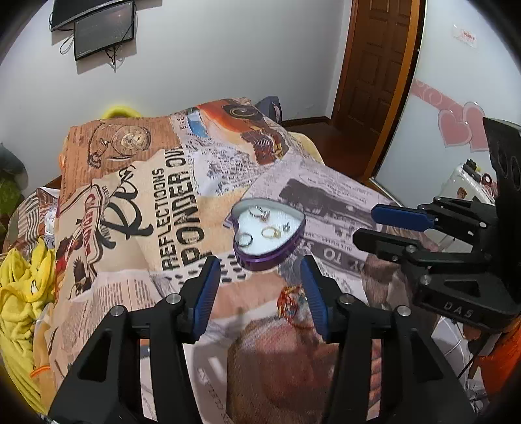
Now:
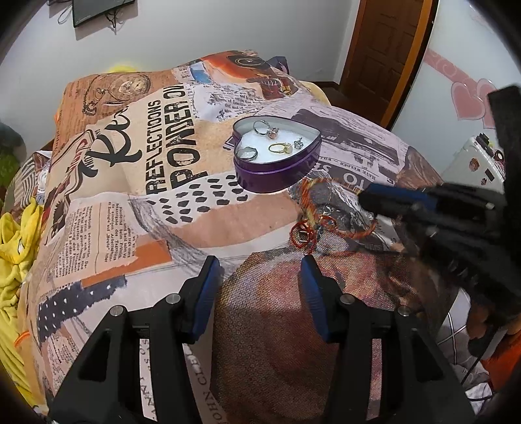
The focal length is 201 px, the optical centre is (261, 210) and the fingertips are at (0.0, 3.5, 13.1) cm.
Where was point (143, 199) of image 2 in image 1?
[161, 275]
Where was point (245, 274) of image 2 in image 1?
[246, 337]
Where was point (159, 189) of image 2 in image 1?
[173, 265]
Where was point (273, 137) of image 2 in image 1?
[265, 220]
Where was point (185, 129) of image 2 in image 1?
[189, 207]
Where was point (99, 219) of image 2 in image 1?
[129, 295]
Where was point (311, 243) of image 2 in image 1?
[294, 312]
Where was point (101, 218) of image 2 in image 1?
[130, 294]
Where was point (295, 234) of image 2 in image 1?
[282, 305]
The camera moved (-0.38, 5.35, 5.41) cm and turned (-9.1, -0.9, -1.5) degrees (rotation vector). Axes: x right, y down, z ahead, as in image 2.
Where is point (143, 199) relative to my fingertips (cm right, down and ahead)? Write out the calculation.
In image 1: (161, 275)
Lens distortion: too large to triangulate
Estimated depth ≈ 17.9 cm
Right of the camera ≈ -12.0 cm
Down from the camera ≈ -1.1 cm
Offset = (right, down, depth) - fingertips = (-12.0, -1.1, 17.9) - (0.0, 3.5, 13.1) = (-12.0, -4.6, 4.8) cm
Between the fingers? no
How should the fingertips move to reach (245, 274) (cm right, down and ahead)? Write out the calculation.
In image 1: (246, 337)
Lens distortion: too large to triangulate
Estimated depth ≈ 13.9 cm
Right of the camera ≈ -1.2 cm
Down from the camera ≈ 4.6 cm
Offset = (right, down, depth) - fingertips = (-1.2, 4.6, 13.9) - (0.0, 3.5, 13.1) = (-1.2, 1.1, 0.8) cm
Between the fingers? maybe
